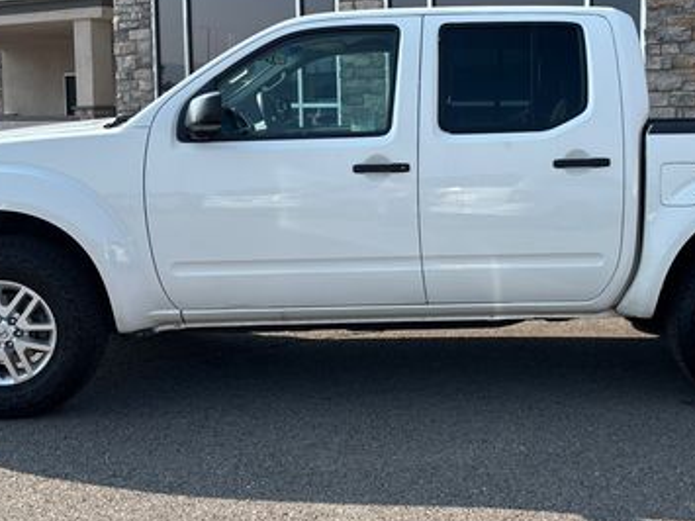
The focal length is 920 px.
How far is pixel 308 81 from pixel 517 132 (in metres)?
1.12

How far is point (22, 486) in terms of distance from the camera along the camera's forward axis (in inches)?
161

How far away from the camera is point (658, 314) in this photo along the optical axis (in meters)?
4.83

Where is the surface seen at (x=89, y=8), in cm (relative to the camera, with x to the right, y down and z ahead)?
(-498, -489, 1817)

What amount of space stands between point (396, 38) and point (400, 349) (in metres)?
2.16

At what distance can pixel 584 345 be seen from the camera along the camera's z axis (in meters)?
5.97

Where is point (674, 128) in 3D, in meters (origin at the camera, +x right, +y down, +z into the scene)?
(1.66, -0.67, 4.51)

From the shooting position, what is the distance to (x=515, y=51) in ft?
15.3

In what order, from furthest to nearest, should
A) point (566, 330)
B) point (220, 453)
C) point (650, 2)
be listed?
point (650, 2) > point (566, 330) > point (220, 453)

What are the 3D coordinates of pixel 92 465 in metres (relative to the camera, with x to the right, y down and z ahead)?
(-1.11, 0.89, 4.30)

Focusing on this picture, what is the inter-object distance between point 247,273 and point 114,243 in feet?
2.16

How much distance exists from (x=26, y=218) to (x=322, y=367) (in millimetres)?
1885

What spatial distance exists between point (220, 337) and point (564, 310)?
2.67m

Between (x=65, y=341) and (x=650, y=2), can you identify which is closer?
(x=65, y=341)

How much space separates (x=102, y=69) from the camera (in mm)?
18834

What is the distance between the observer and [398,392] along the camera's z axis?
5.11m

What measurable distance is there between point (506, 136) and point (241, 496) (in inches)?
82.2

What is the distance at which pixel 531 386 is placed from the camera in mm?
5132

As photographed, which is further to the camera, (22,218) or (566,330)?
(566,330)

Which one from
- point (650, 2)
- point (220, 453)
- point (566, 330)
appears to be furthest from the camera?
point (650, 2)

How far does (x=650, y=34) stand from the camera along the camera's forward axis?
1034 centimetres

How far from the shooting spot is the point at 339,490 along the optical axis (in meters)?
3.89

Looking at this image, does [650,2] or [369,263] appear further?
[650,2]
